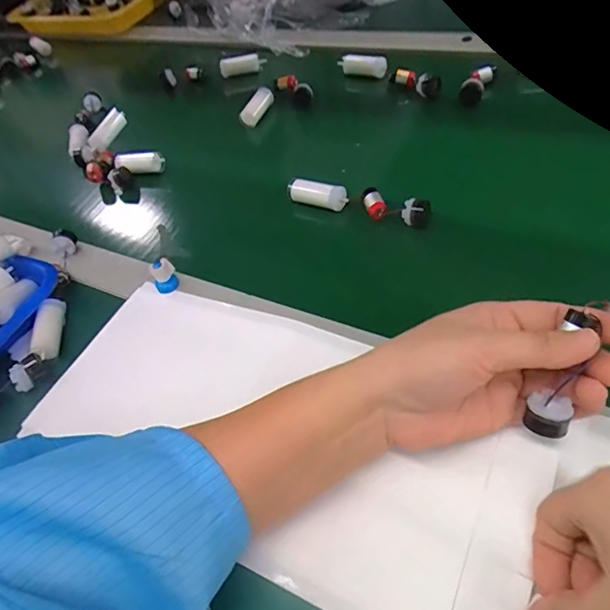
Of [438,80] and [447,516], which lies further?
[438,80]

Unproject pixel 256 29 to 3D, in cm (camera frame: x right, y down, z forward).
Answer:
(-6.6, -37.8, 68.5)

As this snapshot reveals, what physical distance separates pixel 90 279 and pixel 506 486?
0.40 metres

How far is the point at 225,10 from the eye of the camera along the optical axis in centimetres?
72.5

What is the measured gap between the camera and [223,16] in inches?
28.75

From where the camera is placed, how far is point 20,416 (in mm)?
354

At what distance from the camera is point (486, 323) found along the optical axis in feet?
0.86

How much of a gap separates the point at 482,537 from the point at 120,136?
55.6cm

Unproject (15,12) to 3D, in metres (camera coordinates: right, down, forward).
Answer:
(-0.536, -0.542, 0.926)

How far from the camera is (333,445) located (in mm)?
254

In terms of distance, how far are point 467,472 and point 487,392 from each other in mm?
44

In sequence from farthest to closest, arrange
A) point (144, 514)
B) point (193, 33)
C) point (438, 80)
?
point (193, 33) > point (438, 80) > point (144, 514)

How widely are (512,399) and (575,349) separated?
48 millimetres

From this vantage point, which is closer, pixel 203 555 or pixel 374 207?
pixel 203 555

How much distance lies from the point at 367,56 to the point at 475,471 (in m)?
0.50

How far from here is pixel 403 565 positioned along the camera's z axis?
24.8cm

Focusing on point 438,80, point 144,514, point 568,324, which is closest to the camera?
point 144,514

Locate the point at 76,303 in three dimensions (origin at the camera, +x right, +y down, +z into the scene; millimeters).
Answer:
(-193, -1, 422)

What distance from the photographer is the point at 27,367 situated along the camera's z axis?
1.211 ft

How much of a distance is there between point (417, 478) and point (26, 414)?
0.28 m

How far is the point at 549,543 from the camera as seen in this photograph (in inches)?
9.11

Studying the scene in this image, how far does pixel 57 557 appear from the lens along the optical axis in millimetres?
218
